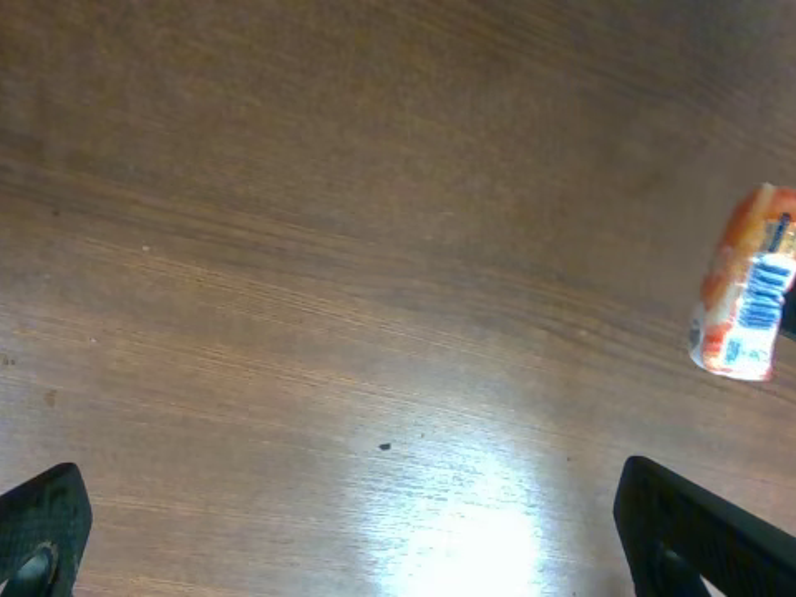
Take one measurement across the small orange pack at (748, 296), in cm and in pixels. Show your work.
Real span ≈ 7.5 cm
Edges: (716, 374), (794, 189)
Apparent span = √((794 − 716)² + (374 − 189)²) = 201 px
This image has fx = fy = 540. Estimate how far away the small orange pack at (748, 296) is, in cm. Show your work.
Distance = focal length × real span ÷ apparent span = 540 × 7.5 ÷ 201 = 20.1 cm
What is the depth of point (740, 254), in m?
0.212
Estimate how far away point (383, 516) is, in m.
0.388
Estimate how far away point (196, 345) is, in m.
0.335
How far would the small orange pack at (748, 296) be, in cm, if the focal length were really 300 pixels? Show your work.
Distance = focal length × real span ÷ apparent span = 300 × 7.5 ÷ 201 = 11.2 cm
